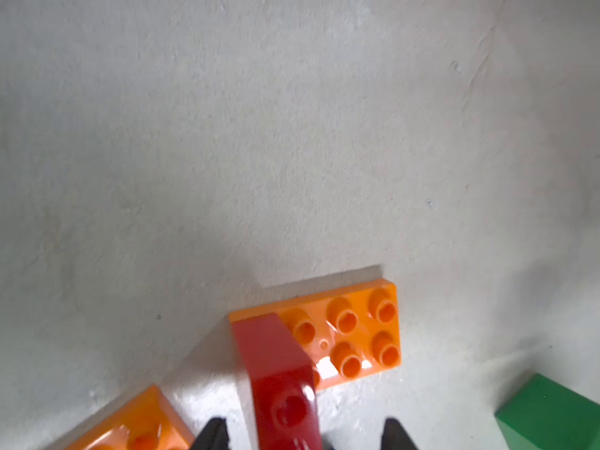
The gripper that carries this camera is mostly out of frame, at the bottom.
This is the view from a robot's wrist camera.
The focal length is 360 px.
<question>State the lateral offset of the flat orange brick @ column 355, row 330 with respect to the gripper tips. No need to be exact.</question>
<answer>right: 2 centimeters</answer>
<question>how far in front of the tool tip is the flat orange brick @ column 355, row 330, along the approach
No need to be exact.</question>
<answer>4 centimeters</answer>
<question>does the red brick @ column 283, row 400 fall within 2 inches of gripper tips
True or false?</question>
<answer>true</answer>
